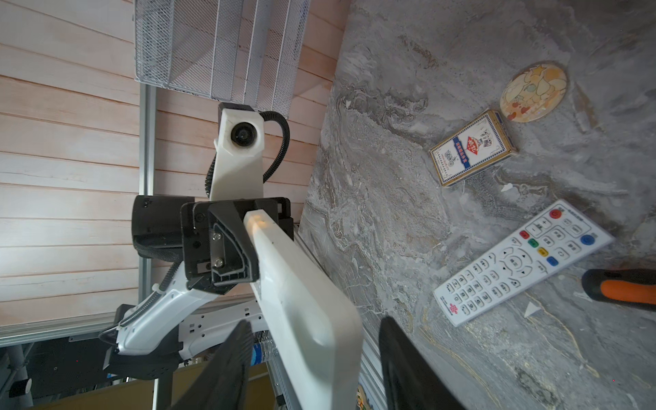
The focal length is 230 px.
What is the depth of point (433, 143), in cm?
36.7
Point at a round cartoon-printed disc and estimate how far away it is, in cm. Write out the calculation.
Location: (532, 91)
Edges: (522, 71), (545, 115)
Size in the image = √((545 - 522)² + (115 - 71)²) = 50 px
Actual size ≈ 5.6 cm
Distance from the camera = focal length × actual size / size in the image = 230 × 5.6 / 50 = 25.8 cm
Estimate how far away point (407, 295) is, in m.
0.395
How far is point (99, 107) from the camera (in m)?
0.498
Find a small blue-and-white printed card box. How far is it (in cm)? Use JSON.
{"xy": [472, 147], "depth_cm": 30.0}
